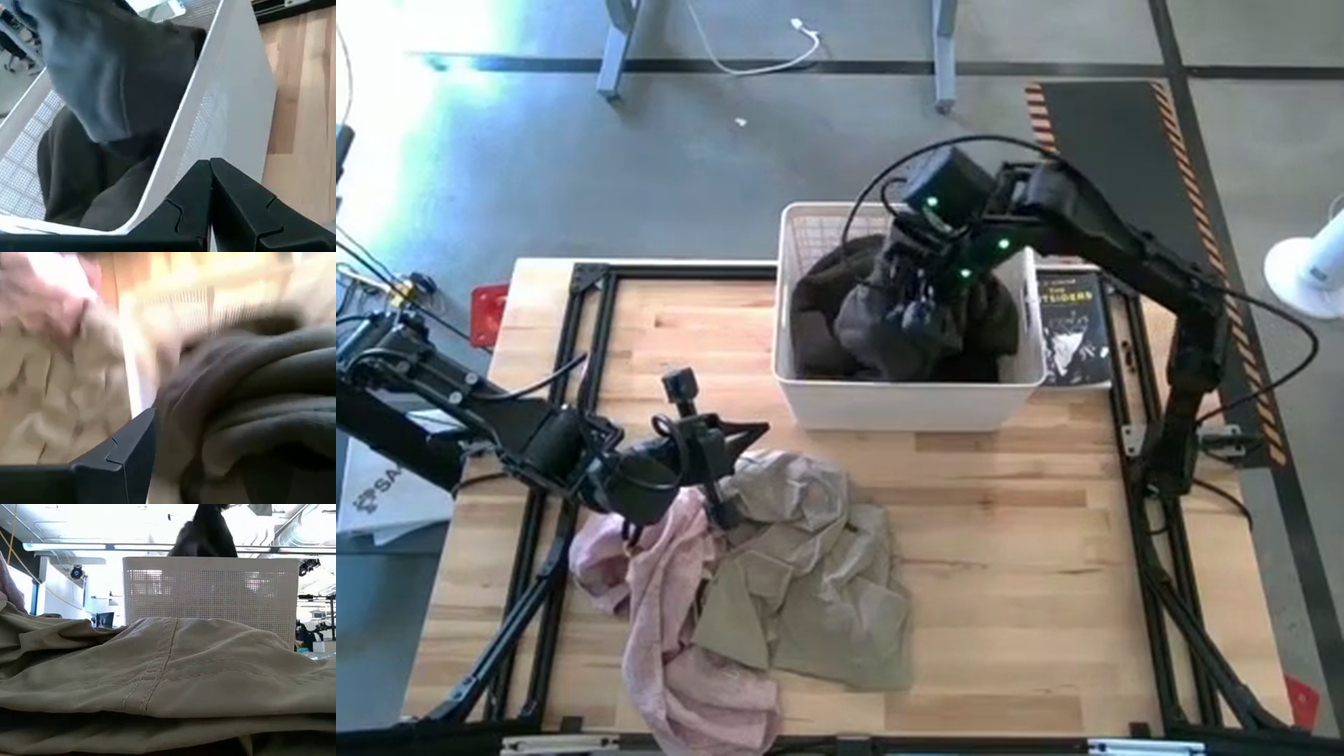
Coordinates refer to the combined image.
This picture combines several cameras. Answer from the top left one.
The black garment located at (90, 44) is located 212 millimeters from the end effector's fingertips.
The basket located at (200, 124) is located 182 millimeters from the end effector's fingertips.
